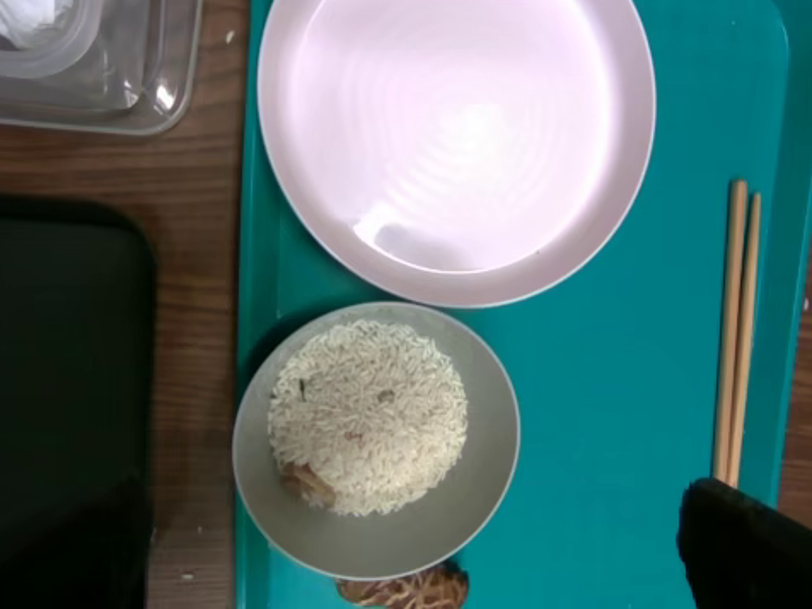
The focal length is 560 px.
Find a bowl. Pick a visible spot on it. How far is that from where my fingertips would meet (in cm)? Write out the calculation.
Where the fingertips would meet: at (412, 500), depth ≈ 9.5 cm
Bowl: at (369, 548), depth ≈ 25.1 cm
Ahead = object depth - fingertip depth = 25.1 - 9.5 = 15.6 cm
Right of the fingertips ≈ -2.1 cm
Down from the fingertips ≈ 7.7 cm
Straight-line distance = √(ahead² + right² + down²) = √(15.6² + (-2.1)² + 7.7²) = 17.5 cm
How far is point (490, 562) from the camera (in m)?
0.301
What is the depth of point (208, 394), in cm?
25.9
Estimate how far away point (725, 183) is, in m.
0.305
